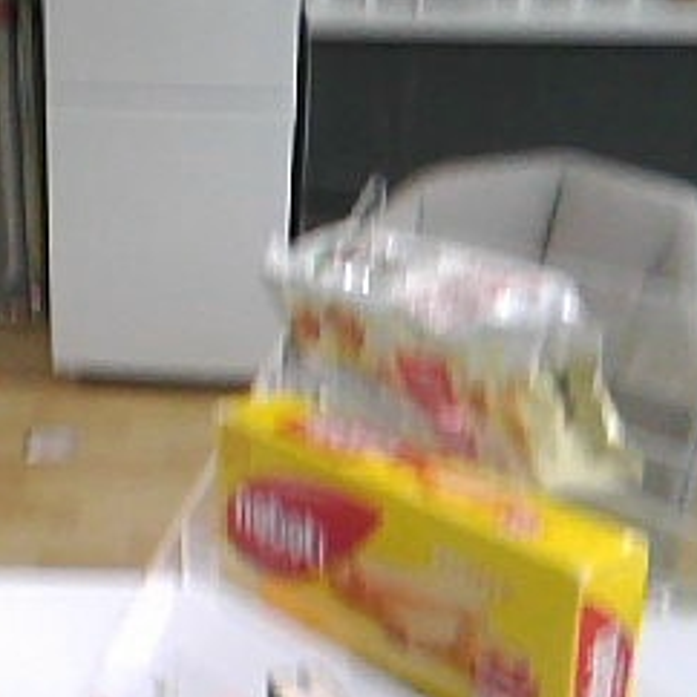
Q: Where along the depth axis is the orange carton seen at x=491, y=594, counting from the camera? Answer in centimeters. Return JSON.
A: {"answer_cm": 50.6}
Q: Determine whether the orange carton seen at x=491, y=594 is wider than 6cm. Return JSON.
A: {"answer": true}
